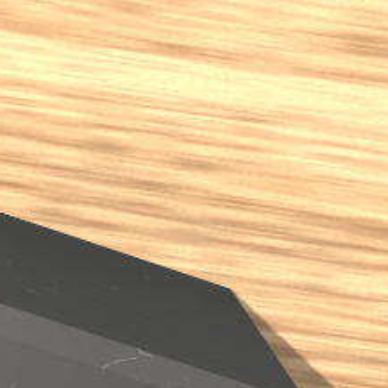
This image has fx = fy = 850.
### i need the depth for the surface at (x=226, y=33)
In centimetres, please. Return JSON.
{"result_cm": 14.7}

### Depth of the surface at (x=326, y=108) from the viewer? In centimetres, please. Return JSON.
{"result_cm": 15.2}

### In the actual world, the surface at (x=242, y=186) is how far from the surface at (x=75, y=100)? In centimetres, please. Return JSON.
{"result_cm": 3.3}

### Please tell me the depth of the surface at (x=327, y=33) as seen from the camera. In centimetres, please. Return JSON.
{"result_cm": 15.0}

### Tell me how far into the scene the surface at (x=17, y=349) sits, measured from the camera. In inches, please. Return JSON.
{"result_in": 5.8}

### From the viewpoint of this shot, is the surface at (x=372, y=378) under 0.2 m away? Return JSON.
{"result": true}

